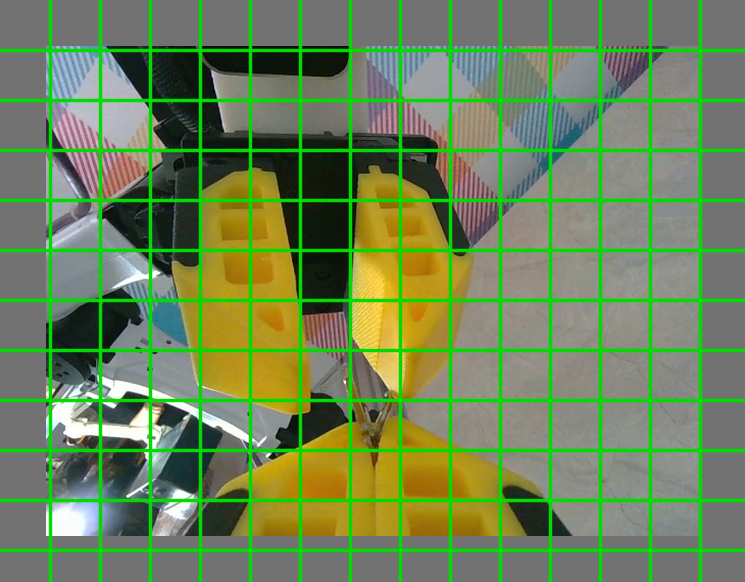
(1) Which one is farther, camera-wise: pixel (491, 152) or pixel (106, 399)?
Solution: Pixel (106, 399)
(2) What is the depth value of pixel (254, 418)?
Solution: 0.421 metres
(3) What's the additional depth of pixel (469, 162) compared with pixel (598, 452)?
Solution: 0.369 metres
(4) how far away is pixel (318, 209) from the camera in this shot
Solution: 0.141 metres
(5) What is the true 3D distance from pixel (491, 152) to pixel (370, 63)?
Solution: 0.247 metres
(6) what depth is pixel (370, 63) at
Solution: 0.609 metres
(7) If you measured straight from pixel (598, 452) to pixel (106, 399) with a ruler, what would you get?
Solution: 0.949 metres
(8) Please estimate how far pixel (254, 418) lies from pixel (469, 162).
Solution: 0.533 metres
